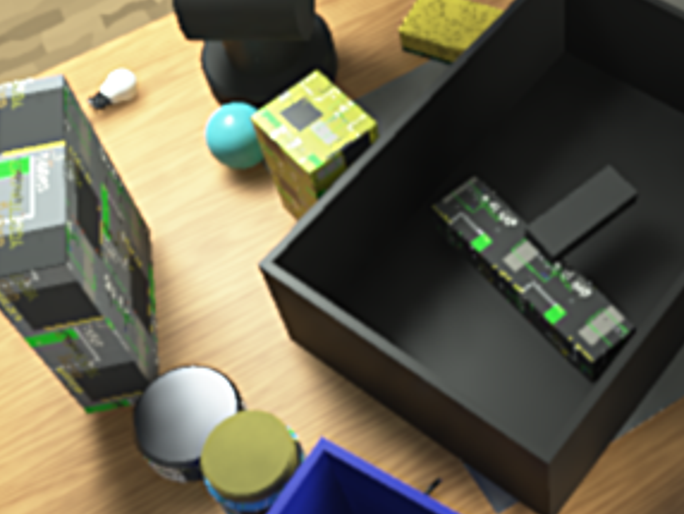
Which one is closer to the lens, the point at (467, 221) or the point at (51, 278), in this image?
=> The point at (51, 278).
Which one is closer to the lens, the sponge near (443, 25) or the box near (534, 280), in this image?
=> The box.
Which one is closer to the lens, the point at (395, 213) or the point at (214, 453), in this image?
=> The point at (214, 453).
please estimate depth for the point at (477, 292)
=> 96.9 centimeters.
